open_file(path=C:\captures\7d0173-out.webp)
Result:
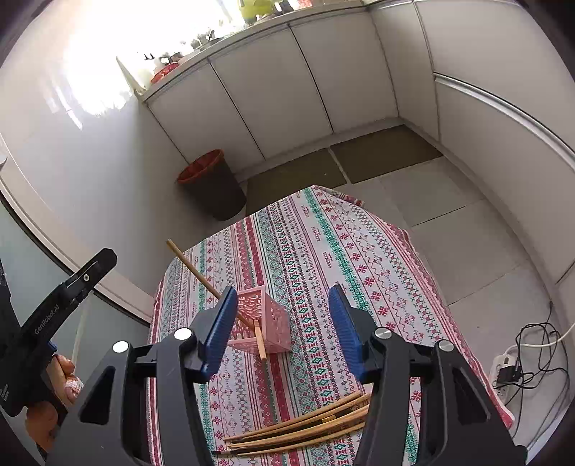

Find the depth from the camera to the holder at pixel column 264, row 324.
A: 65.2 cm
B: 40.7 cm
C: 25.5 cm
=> C
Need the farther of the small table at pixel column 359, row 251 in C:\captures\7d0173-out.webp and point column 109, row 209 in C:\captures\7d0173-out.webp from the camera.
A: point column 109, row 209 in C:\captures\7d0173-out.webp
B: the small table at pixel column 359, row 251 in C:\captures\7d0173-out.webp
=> A
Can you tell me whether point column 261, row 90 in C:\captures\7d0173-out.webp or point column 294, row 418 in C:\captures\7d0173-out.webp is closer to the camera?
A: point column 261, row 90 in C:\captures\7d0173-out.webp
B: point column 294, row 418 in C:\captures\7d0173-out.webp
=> B
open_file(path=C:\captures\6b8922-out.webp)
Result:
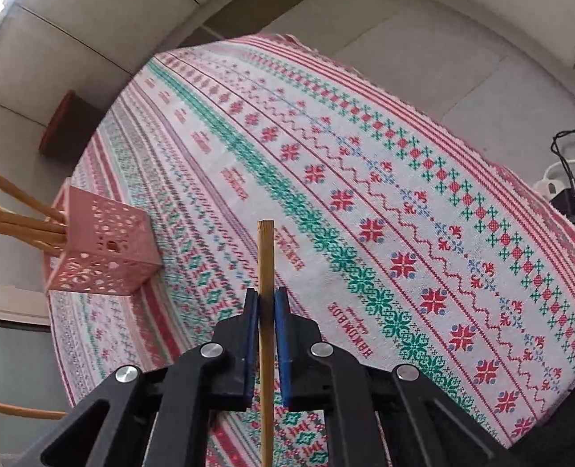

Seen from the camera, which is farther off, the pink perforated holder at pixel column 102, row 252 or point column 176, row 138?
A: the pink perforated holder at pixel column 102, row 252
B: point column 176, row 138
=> B
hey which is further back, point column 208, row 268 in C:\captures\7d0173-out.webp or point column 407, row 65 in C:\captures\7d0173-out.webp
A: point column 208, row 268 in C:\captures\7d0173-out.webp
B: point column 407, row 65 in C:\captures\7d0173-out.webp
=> B
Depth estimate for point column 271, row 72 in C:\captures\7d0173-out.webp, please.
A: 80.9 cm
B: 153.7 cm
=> A
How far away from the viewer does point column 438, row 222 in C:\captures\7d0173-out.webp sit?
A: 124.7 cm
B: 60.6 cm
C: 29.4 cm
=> B
